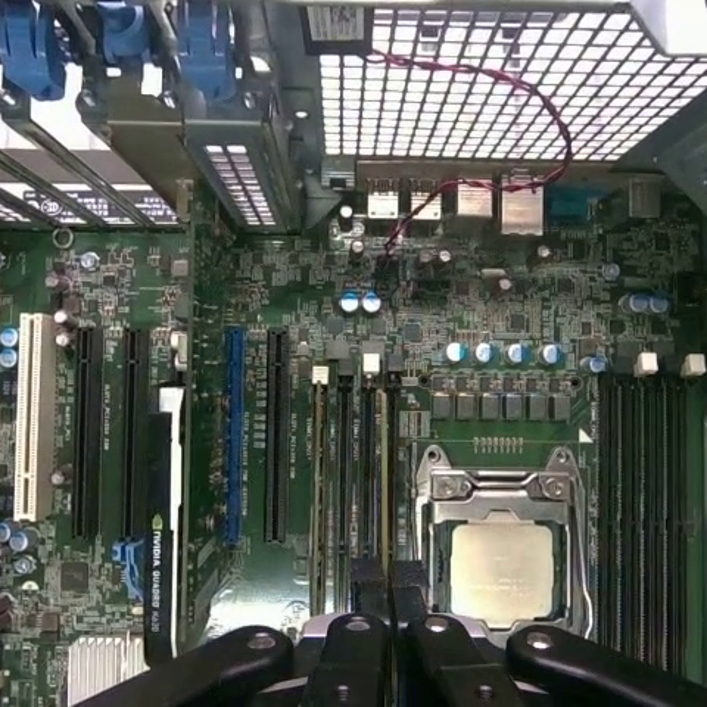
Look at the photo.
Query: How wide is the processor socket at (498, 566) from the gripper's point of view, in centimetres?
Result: 4.3
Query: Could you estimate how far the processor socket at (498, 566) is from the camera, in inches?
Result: 9.6
